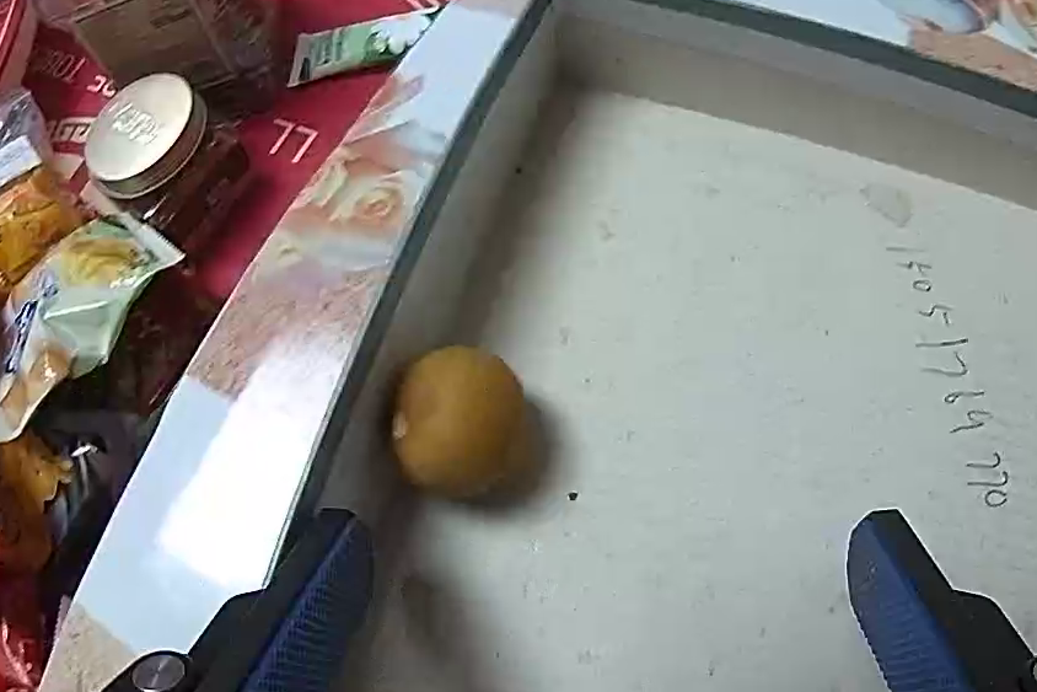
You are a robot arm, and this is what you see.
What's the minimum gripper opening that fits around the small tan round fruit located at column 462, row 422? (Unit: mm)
about 26mm
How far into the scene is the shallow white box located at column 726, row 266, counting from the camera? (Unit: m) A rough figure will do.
about 0.17m
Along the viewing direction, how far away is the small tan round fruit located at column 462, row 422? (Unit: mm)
about 128mm
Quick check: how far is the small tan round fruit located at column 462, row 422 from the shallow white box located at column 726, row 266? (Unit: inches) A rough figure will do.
about 3in
